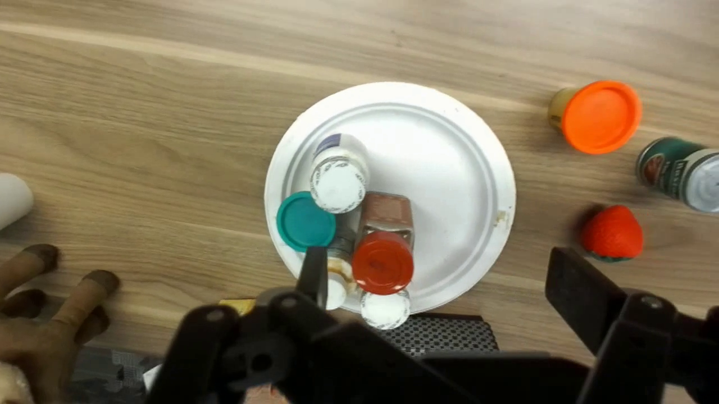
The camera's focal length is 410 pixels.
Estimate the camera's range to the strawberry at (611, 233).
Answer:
Its depth is about 339 millimeters.
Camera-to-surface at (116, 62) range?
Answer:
About 357 millimeters.
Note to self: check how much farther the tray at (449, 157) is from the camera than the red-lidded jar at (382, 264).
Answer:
Around 79 millimeters deeper.
